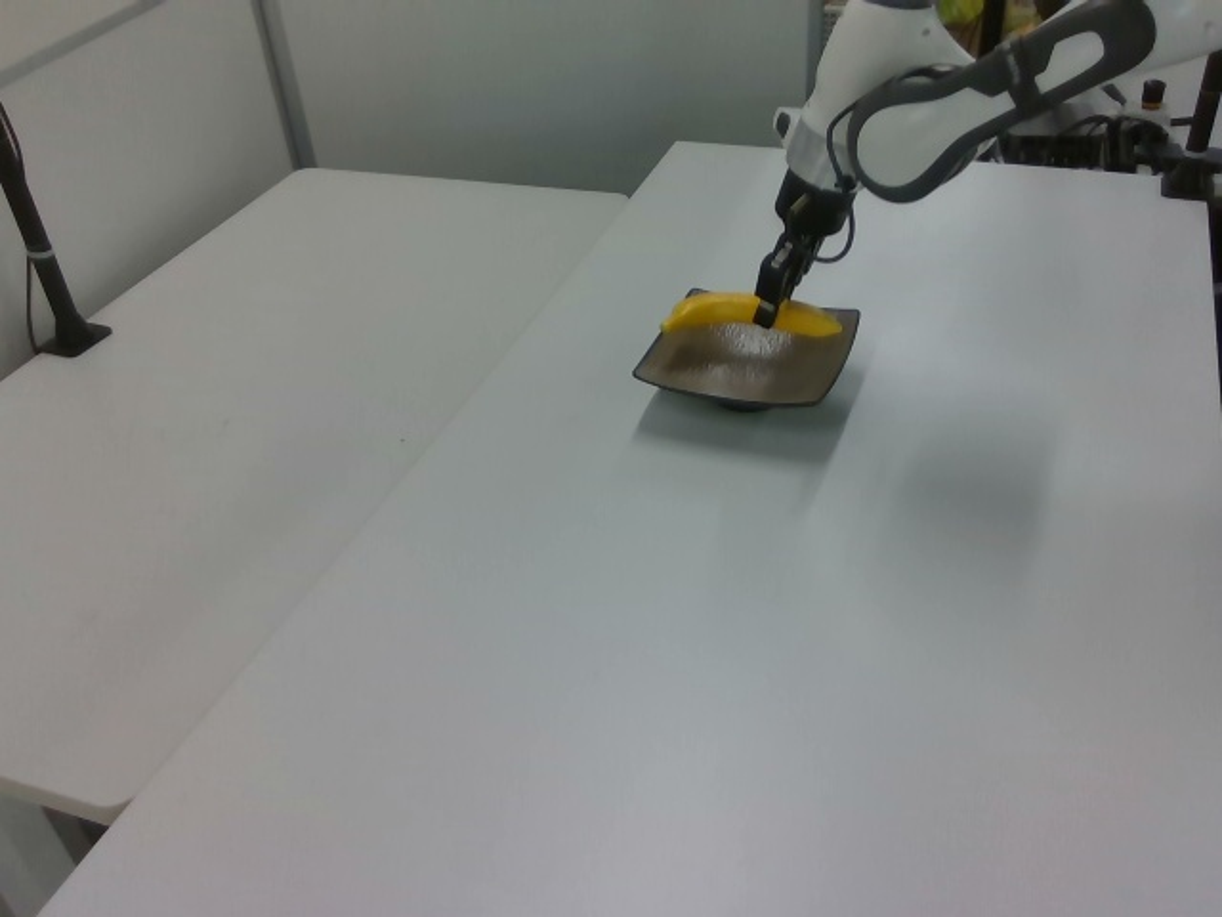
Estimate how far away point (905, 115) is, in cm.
98.2
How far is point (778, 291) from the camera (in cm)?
121.4
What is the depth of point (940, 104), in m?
0.97
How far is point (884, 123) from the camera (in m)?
0.99
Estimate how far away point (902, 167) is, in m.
1.00
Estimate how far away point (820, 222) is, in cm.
117.8
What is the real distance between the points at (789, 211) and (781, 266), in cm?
5.6
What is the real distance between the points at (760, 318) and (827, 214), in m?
0.14
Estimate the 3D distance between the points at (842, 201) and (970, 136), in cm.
20.8
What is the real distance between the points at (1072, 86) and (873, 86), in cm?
20.3
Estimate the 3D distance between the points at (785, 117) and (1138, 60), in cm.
37.1
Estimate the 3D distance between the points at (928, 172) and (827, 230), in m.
0.20
